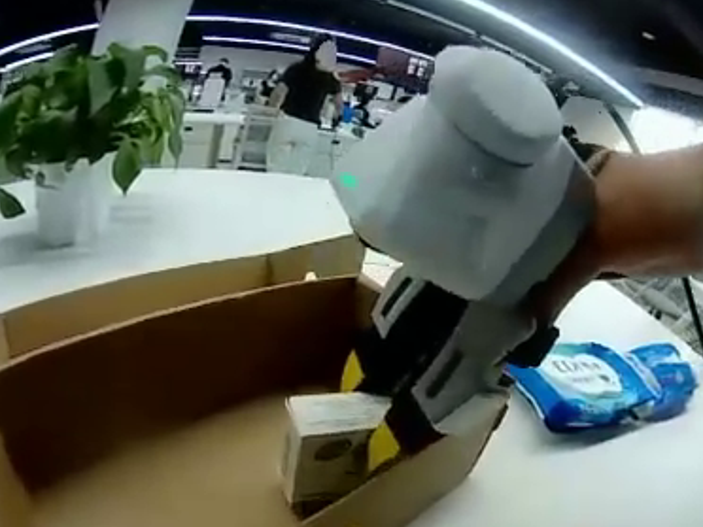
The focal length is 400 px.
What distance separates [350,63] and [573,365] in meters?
6.29

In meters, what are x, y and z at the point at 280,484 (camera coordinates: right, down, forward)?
(-0.052, 0.132, 0.220)

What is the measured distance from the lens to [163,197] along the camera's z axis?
29.58 inches

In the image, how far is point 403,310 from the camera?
197 mm

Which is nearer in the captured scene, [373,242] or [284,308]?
[373,242]

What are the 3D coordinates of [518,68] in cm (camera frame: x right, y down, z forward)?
(4.2, -5.9, 9.9)

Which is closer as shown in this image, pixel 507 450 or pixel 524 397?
pixel 507 450

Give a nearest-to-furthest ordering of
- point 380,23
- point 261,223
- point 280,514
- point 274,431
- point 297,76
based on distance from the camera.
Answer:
point 280,514
point 274,431
point 261,223
point 297,76
point 380,23

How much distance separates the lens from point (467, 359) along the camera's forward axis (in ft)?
0.50

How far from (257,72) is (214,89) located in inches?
32.06

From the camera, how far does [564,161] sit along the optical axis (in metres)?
0.11

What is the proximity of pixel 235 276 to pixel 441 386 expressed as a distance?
0.30m

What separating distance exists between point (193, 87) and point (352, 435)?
5.81 m

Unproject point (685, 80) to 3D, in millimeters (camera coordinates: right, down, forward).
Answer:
(3239, -2320, 2884)

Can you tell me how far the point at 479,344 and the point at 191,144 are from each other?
3.19 metres

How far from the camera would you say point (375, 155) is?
0.406ft

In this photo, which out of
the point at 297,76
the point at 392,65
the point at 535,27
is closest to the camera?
the point at 297,76

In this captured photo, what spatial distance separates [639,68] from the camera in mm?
3375

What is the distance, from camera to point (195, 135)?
284.8cm

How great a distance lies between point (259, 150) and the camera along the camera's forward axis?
3005 millimetres

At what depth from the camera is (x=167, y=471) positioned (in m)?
0.21

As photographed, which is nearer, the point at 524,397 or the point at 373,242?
the point at 373,242

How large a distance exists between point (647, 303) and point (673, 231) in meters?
2.97
